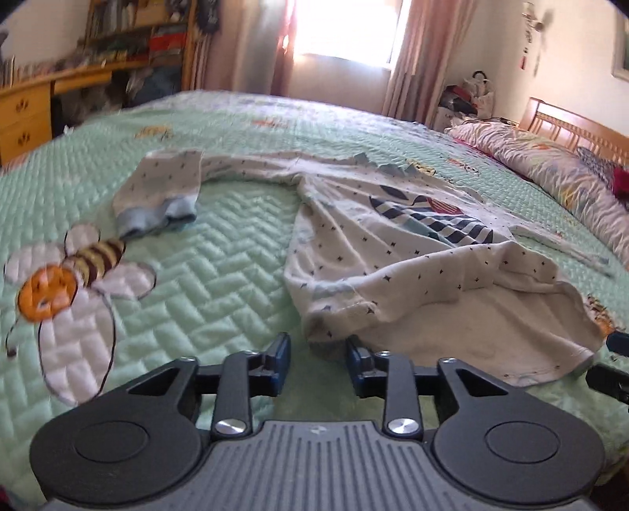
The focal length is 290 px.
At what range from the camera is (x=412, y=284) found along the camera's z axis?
187 millimetres

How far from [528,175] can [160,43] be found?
236.1 cm

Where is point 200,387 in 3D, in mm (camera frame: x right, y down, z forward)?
(-37, 37, 84)

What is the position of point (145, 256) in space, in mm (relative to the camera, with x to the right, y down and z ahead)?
(-132, -12, 198)

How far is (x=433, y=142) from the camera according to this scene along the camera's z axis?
1.063 m

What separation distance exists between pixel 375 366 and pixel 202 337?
0.334 feet

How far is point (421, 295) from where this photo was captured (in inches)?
7.70

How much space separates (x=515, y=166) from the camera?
1.039 metres

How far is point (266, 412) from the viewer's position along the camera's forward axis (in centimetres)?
12.8

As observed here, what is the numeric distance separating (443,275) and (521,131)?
160.0cm

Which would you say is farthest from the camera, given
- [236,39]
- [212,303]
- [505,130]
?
[236,39]

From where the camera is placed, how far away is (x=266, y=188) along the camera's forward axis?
0.326 metres

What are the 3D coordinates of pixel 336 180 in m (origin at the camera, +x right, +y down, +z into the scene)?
(0.026, -0.124, 0.385)

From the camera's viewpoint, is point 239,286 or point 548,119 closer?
point 239,286

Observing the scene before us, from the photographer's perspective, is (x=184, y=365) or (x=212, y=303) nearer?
(x=184, y=365)

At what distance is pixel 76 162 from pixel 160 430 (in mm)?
516

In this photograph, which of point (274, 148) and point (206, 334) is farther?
point (274, 148)

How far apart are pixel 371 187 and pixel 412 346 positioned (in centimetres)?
26.1

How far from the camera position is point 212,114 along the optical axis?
714mm

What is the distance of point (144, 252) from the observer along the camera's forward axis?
20.1cm

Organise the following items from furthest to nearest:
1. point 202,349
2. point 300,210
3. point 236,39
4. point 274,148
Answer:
point 236,39, point 274,148, point 300,210, point 202,349

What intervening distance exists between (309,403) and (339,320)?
45 mm

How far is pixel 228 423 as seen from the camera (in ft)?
0.198
